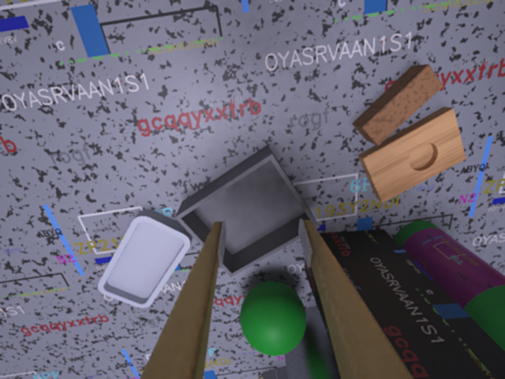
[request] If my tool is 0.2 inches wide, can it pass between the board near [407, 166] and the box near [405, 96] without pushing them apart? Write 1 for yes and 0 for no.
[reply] 1
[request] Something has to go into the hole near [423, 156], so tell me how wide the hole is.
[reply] 1.0 inches
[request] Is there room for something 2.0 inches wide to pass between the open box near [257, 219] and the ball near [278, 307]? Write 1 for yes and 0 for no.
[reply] 0
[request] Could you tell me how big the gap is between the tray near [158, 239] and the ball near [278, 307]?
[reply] 3.0 inches
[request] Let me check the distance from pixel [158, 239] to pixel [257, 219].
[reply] 3.9 inches
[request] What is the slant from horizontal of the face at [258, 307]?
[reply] 70°
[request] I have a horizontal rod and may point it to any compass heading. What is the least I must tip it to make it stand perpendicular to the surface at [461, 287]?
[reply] 0°
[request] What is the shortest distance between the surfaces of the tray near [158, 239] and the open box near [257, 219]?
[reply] 0.5 inches
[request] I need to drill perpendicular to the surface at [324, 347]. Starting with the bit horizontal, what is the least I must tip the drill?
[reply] 0°
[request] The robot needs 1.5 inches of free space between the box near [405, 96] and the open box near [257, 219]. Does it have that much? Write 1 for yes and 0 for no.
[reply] 1
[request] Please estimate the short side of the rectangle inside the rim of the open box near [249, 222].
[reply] 2.9 inches
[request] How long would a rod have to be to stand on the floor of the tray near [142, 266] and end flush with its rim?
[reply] 0.3 inches
